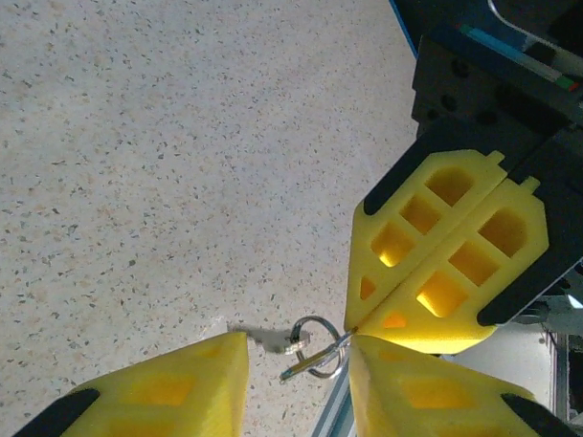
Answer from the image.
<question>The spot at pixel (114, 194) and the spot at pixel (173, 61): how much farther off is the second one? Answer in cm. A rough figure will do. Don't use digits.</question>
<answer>five centimetres</answer>
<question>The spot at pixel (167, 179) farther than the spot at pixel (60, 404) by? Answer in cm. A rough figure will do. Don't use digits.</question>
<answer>eighteen centimetres</answer>
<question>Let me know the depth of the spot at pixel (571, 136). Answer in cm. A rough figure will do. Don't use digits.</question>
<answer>ten centimetres</answer>
